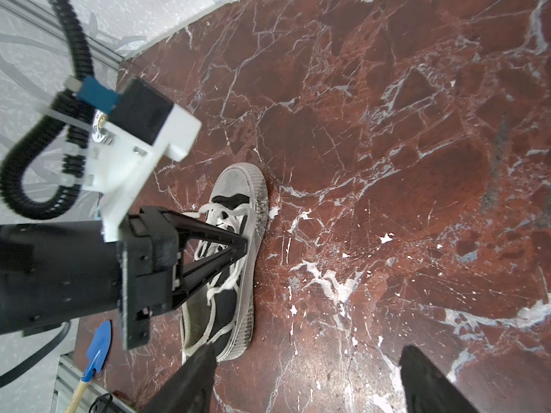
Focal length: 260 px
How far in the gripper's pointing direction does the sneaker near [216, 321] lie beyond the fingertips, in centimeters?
15.3
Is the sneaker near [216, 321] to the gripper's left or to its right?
left
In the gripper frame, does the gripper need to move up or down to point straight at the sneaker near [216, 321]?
down
